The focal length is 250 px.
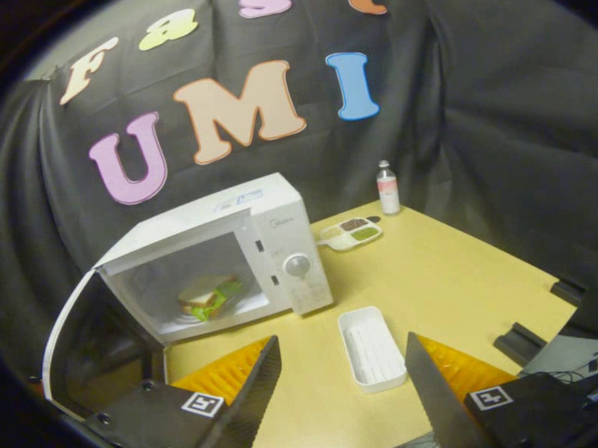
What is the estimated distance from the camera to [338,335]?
14.76 inches

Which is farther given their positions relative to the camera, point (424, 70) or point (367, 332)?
point (424, 70)

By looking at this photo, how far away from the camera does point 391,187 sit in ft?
2.31

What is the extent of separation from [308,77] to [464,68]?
62.5 cm

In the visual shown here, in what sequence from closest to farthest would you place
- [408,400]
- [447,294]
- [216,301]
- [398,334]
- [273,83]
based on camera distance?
[408,400] → [398,334] → [447,294] → [216,301] → [273,83]

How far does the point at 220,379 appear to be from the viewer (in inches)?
3.44

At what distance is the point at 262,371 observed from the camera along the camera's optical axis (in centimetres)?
10.0

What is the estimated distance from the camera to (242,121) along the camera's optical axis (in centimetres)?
69.6

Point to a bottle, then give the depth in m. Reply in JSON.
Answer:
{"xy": [388, 188], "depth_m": 0.707}

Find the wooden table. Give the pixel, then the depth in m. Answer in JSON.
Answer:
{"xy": [460, 278], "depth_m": 0.395}

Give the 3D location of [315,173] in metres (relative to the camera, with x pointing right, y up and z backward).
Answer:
(0.050, 0.191, -0.811)

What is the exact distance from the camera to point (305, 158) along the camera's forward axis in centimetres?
78.5

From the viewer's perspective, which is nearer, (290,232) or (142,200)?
(290,232)

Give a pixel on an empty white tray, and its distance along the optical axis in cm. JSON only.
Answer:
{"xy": [373, 347], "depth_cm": 31.7}

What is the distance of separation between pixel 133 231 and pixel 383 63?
102.4 cm

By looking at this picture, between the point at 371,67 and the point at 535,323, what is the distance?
97.2 cm

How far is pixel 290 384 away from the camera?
30.1cm

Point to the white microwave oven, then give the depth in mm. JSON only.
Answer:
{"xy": [276, 225], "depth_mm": 367}

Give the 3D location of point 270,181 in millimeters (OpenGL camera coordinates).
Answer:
(-64, 106, -535)

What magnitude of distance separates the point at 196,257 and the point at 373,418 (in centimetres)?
60.0

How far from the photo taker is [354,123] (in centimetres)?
77.6
